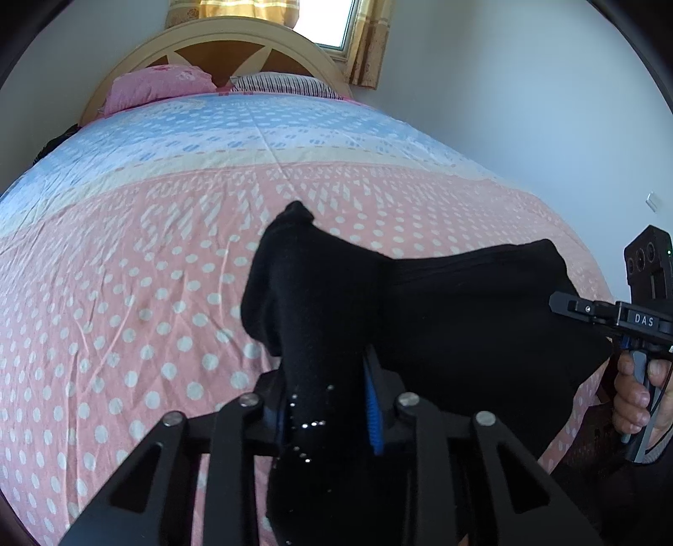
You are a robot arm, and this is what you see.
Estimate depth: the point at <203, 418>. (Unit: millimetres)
About 70 millimetres from the camera.
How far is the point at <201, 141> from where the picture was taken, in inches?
It's roughly 14.0 inches from the lens.
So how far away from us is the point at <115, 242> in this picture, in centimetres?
Looks like 17.2 centimetres.
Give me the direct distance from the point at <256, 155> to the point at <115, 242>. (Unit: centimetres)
About 24.1 centimetres apart.
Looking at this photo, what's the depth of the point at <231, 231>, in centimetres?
The depth is 20.6 centimetres.
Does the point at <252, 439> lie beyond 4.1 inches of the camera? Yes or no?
no
